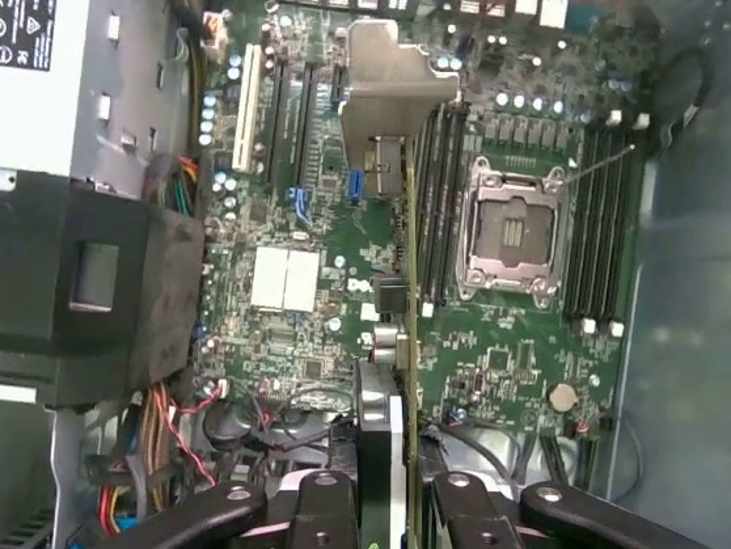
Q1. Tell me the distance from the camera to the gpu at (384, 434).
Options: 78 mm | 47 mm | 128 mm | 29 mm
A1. 128 mm

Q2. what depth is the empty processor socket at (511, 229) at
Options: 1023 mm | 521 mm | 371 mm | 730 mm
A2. 371 mm

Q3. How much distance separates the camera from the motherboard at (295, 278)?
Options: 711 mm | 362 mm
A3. 362 mm

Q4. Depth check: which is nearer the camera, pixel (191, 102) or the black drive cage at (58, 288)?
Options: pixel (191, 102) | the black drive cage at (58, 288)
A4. the black drive cage at (58, 288)

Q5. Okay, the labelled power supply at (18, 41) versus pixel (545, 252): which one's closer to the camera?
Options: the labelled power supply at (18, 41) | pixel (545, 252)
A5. the labelled power supply at (18, 41)

